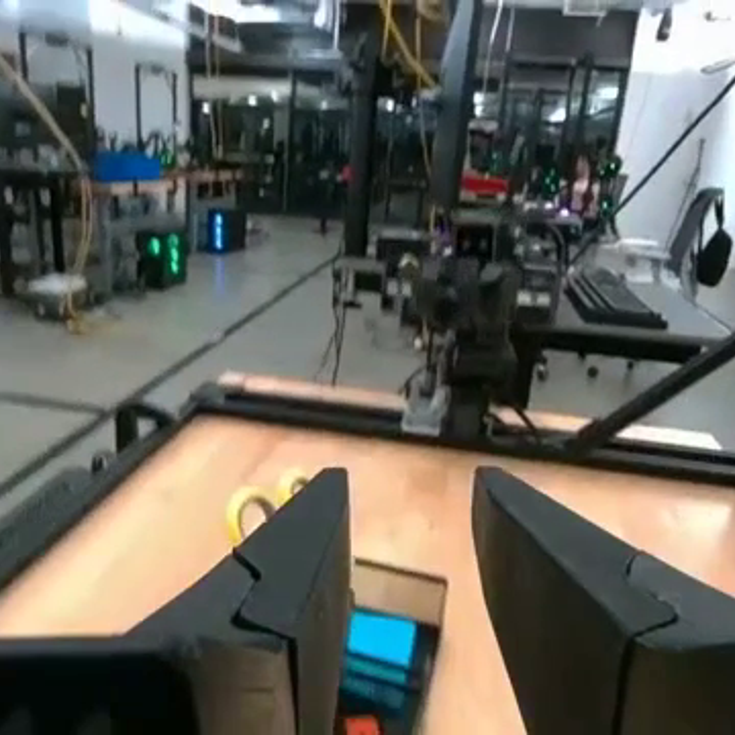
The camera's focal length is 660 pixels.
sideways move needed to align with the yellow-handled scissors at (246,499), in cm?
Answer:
6.8 centimeters left
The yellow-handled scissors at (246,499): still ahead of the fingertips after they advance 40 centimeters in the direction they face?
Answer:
no
